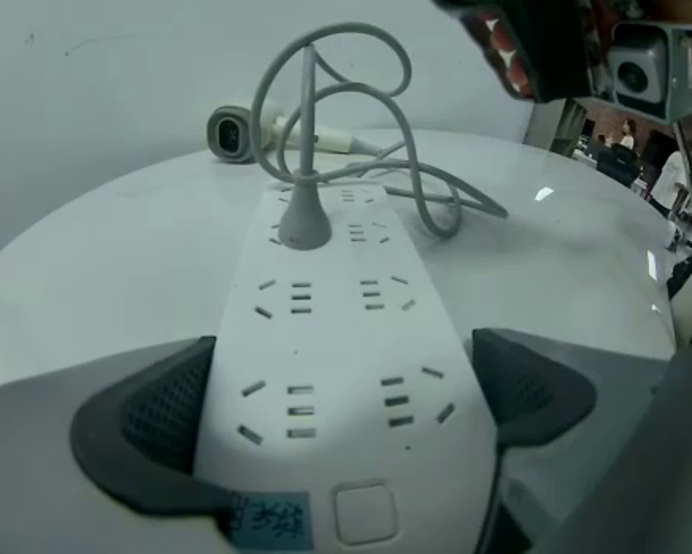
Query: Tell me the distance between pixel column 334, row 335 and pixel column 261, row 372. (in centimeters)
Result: Somewhere around 3.0cm.
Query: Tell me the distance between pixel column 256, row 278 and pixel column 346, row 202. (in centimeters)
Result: Somewhere around 6.7cm.
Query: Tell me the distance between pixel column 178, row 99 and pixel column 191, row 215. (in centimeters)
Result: Somewhere around 22.6cm.
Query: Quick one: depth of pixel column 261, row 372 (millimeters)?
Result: Depth: 83mm.
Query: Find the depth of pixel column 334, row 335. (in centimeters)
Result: About 9.4cm.
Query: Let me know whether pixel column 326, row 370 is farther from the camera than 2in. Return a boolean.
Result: True
